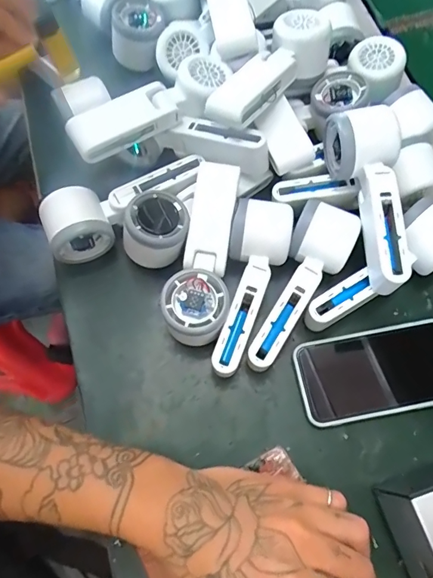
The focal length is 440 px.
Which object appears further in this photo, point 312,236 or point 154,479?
point 312,236

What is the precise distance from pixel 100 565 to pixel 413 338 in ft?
2.509

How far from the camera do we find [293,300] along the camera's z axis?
1.259 ft

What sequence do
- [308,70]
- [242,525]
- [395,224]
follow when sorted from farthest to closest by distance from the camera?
[308,70] → [395,224] → [242,525]

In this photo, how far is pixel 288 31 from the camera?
42.7cm

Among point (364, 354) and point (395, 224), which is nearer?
point (395, 224)

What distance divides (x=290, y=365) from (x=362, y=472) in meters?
0.107

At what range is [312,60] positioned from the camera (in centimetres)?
44.6

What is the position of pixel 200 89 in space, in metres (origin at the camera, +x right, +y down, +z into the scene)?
(-0.015, -0.191, 0.417)

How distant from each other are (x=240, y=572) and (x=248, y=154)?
0.329 metres

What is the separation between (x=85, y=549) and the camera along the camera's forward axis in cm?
46.3

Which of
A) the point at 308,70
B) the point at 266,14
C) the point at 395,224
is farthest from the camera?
the point at 266,14

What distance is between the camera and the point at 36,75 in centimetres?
47.1

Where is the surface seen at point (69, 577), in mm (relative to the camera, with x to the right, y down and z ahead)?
(-152, 298, 451)

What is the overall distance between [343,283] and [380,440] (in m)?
0.139

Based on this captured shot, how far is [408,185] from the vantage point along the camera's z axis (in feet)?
1.361

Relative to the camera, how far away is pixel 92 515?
0.288 meters

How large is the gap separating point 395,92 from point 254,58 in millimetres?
153

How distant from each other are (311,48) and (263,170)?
0.438 feet

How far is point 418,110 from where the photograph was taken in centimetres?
42.6

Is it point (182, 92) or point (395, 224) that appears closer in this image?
point (395, 224)

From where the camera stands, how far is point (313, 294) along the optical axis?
1.287 ft

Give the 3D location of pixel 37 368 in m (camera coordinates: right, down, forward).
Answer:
(-0.393, 0.174, 0.957)
